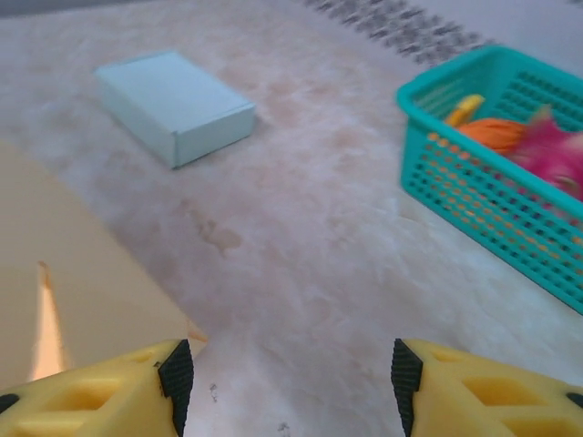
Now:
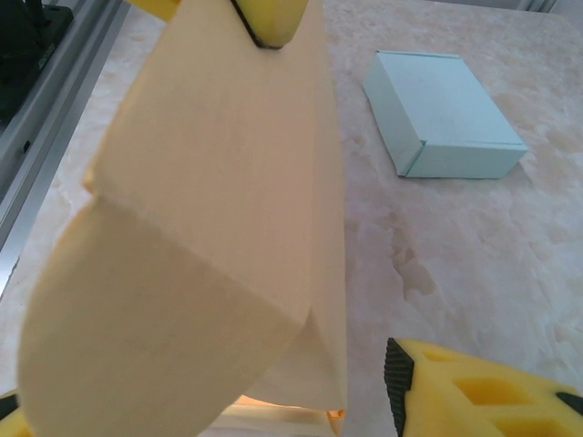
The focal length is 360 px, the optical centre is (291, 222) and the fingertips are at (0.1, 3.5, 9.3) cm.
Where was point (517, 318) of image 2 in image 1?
[305, 226]
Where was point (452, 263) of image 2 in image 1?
[246, 214]
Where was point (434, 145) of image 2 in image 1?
[184, 132]
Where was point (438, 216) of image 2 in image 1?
[219, 184]
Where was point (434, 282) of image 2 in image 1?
[239, 235]
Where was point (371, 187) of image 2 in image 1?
[154, 188]
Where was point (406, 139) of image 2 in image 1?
[162, 136]
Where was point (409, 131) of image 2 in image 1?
[160, 128]
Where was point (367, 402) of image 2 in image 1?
[235, 348]
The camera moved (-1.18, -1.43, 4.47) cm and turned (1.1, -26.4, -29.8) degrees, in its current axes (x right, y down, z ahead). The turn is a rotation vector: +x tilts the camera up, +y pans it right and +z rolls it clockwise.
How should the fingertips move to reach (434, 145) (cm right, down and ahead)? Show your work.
Match in image 1: (184, 132)
Lens distortion: small
Without the rotation = (184, 132) rotated by (-1.1, 26.4, 29.8) degrees = (403, 141)
Parallax in x = 403 − 434 = -31 px
Pixels from centre = 403 − 291 = 112 px
Depth = (focal length × move right − pixels from centre × move ahead) ÷ parallax = (360 × (-1.18) − 112 × 4.47) ÷ (-31) = (-424.8 − 500.64) ÷ (-31) = -925.44 ÷ (-31) = 29.9 cm
Right of the camera = (x − centre x) × depth ÷ focal length = (434 − 291) × 29.9 ÷ 360 = 11.9 cm
Down from the camera = (y − centre y) × depth ÷ focal length = (145 − 222) × 29.9 ÷ 360 = -6.4 cm
From the fingertips = (right, down, depth) − fingertips = (11.9, -6.4, 29.9) − (0.1, 3.5, 9.3) = (11.8, -9.9, 20.6) cm
Between the fingers? no
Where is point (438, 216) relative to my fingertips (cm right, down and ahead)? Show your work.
Match in image 1: (219, 184)
Lens distortion: small
Without the rotation = (219, 184) rotated by (-1.1, 26.4, 29.8) degrees = (408, 202)
Parallax in x = 408 − 438 = -30 px
Pixels from centre = 408 − 291 = 117 px
Depth = (focal length × move right − pixels from centre × move ahead) ÷ parallax = (360 × (-1.18) − 117 × 4.47) ÷ (-30) = (-424.8 − 522.99) ÷ (-30) = -947.79 ÷ (-30) = 31.6 cm
Right of the camera = (x − centre x) × depth ÷ focal length = (438 − 291) × 31.6 ÷ 360 = 12.9 cm
Down from the camera = (y − centre y) × depth ÷ focal length = (216 − 222) × 31.6 ÷ 360 = -0.5 cm
From the fingertips = (right, down, depth) − fingertips = (12.9, -0.5, 31.6) − (0.1, 3.5, 9.3) = (12.8, -4.0, 22.3) cm
Between the fingers? no
